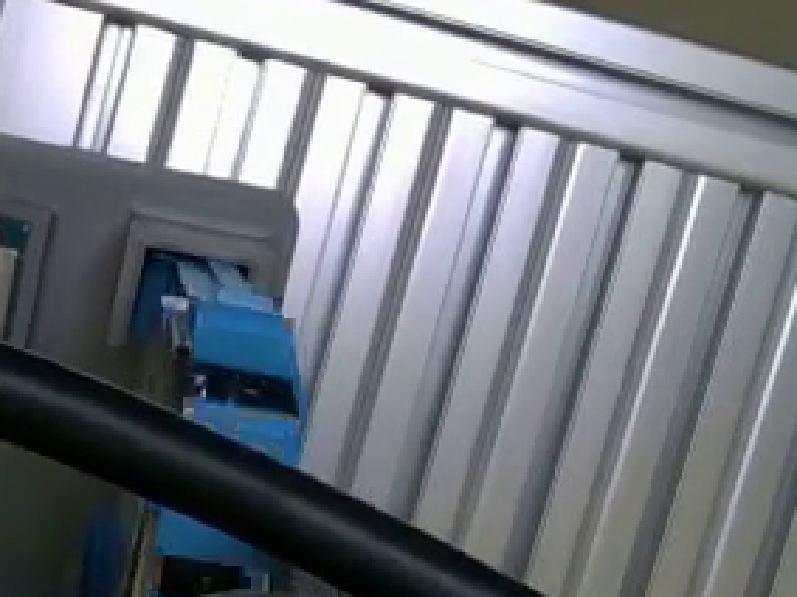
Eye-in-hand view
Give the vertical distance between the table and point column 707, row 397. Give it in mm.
0

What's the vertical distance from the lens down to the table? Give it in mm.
332

